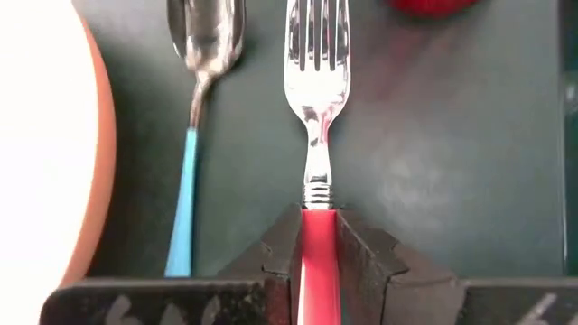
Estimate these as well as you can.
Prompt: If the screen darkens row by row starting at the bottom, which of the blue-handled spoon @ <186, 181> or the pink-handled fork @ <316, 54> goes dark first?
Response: the blue-handled spoon

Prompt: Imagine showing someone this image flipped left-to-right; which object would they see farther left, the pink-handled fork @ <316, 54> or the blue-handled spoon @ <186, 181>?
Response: the pink-handled fork

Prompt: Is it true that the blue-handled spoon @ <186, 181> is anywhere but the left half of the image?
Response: no

